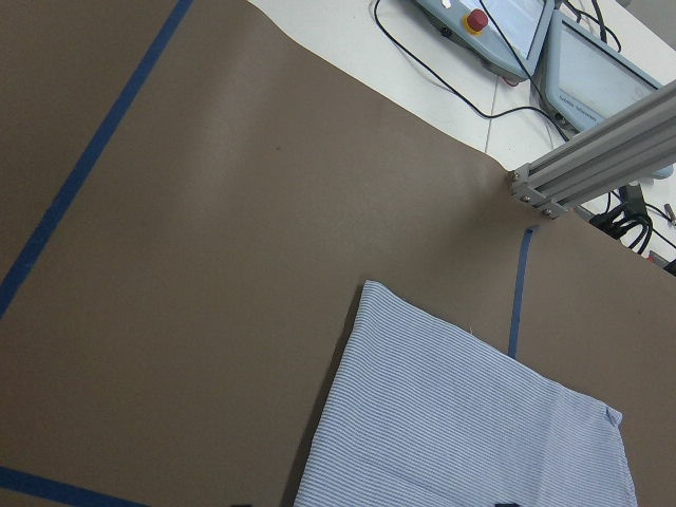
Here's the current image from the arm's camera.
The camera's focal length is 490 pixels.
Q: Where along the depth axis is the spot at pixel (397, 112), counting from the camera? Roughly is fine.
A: 49 cm
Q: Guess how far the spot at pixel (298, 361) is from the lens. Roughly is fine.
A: 37 cm
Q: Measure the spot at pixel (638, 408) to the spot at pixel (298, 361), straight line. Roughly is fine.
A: 40 cm
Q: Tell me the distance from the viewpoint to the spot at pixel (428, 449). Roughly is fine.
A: 39 cm
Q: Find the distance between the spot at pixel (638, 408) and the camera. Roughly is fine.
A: 53 cm
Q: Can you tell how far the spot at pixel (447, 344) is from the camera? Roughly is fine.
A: 44 cm
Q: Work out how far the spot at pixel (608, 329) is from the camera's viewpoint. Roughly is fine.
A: 54 cm
